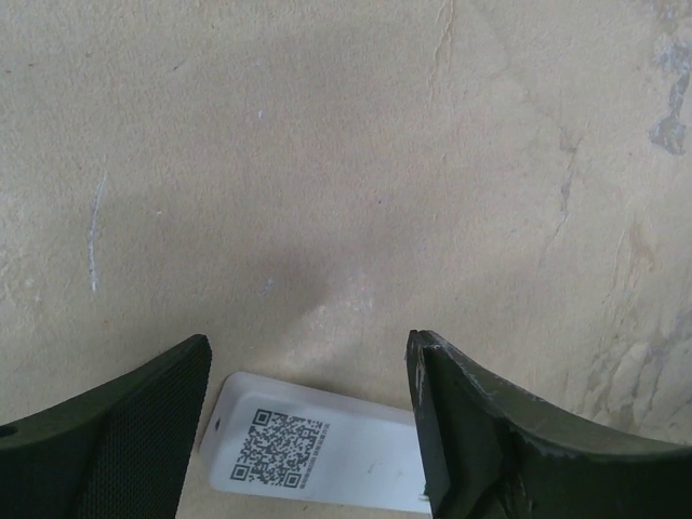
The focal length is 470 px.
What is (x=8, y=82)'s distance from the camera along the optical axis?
0.412 ft

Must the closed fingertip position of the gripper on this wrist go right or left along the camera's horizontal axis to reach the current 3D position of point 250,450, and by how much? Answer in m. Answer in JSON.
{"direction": "left", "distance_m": 0.021}

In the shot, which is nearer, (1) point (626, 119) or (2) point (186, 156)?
(2) point (186, 156)

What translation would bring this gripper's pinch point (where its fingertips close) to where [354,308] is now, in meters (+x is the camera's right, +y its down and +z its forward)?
(0.013, -0.006, 0.036)

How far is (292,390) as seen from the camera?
0.16 meters

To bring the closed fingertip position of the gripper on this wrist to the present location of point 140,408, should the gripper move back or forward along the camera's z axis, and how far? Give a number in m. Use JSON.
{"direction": "back", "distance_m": 0.059}

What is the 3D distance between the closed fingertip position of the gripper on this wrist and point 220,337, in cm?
3.7

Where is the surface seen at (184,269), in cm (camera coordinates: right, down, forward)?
(-5.4, 0.3, 15.4)

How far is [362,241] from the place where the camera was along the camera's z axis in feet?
0.59

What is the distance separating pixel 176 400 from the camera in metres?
0.11

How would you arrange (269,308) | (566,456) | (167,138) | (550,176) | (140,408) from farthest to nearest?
(550,176) → (269,308) → (167,138) → (140,408) → (566,456)

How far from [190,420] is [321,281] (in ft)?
0.23

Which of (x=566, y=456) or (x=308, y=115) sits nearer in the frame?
(x=566, y=456)

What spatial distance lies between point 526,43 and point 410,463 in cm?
18.1

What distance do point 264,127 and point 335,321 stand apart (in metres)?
0.08

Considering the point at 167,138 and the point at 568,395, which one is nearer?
the point at 167,138

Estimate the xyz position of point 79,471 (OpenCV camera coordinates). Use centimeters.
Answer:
(-3.9, 3.1, 6.7)

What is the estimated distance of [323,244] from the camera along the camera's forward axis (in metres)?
0.17

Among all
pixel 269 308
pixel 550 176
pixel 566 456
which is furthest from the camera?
pixel 550 176

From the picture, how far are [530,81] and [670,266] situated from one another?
0.498 feet

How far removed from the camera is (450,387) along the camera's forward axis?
10.3 cm

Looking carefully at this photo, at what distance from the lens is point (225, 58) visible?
0.488 feet

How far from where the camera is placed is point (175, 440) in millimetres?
110

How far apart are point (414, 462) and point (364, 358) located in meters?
0.04

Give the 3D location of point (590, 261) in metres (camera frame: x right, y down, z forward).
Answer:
(0.126, 0.001, 0.240)

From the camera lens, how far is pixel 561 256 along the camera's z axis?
0.755 ft
